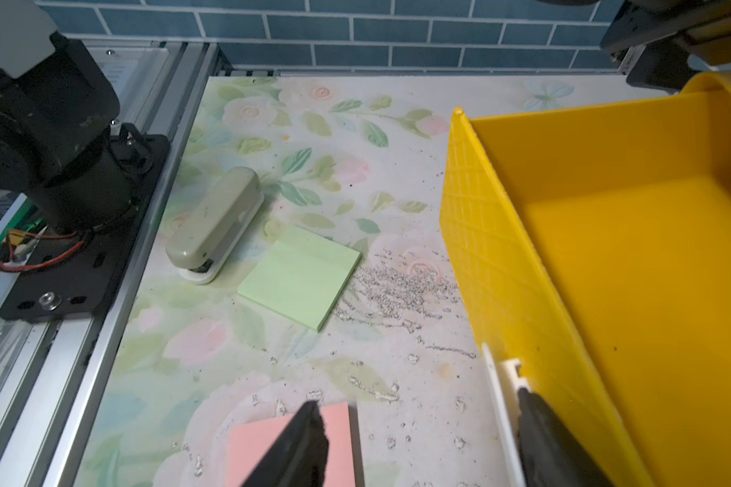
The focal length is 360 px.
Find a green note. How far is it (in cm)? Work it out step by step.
Position in the image: (296, 282)
Edges: (277, 312), (318, 236)
Span in pixels = √((318 − 277)² + (312 − 236)²) = 86 px
Actual span ≈ 7.4 cm
Depth = focal length × actual span ÷ span in pixels = 360 × 7.4 ÷ 86 = 31.0 cm
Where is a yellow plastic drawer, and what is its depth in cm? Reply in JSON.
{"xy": [679, 243], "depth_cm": 17.9}
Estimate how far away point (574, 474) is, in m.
0.066
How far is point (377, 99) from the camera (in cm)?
49.9
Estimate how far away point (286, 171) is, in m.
0.398
